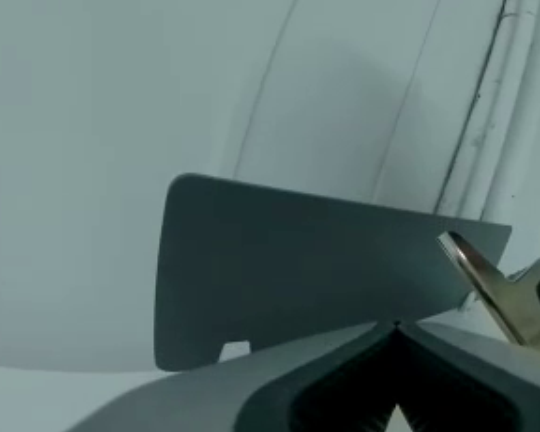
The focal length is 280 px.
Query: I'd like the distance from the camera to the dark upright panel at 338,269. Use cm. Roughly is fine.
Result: 41 centimeters
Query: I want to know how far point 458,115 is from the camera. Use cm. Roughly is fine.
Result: 55 centimeters
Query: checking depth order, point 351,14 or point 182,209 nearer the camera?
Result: point 182,209
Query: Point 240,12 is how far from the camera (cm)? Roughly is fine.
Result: 34 centimeters
